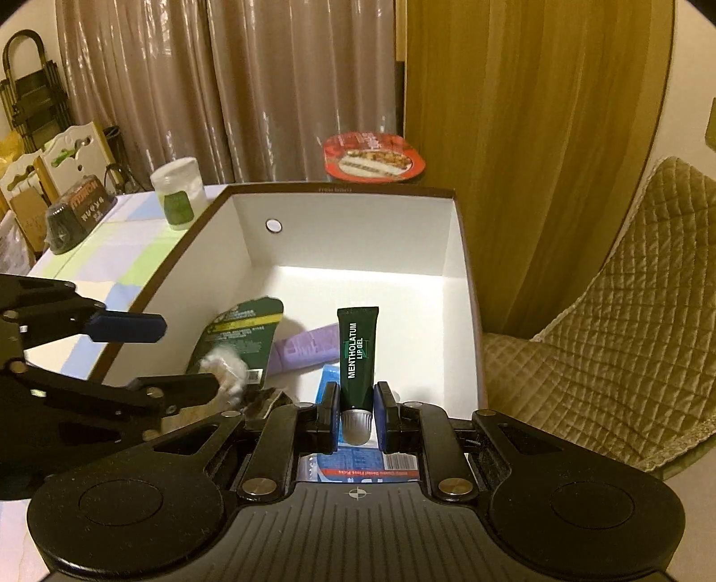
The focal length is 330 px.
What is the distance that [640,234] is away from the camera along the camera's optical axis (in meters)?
0.417

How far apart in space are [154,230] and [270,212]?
305 millimetres

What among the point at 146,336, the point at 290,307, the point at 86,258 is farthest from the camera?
the point at 86,258

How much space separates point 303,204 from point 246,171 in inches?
53.22

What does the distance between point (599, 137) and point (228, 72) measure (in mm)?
1395

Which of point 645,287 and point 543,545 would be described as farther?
point 645,287

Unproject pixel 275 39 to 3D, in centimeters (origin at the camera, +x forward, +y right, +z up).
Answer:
(101.2, -33.5, 111.1)

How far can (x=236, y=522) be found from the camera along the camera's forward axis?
0.151 ft

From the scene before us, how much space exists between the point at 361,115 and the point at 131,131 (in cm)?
120.9

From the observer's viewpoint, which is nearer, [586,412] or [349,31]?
[586,412]

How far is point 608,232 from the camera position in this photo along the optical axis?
0.573m

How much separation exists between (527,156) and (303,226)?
0.435 m

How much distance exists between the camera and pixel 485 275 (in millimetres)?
720

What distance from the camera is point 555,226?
1.949ft

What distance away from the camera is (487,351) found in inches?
27.49

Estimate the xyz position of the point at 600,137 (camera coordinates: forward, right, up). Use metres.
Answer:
(0.433, 0.450, 0.319)

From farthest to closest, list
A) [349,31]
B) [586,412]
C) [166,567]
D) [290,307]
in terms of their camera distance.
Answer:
[349,31], [586,412], [290,307], [166,567]

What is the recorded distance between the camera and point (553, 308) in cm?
76.1

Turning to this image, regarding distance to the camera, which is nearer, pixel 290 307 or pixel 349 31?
pixel 290 307

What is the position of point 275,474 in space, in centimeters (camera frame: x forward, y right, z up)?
(6.0, -1.6, -3.3)

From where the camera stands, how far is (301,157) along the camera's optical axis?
4.732 feet

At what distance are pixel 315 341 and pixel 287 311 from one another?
0.229 ft

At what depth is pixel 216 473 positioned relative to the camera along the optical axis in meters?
0.062
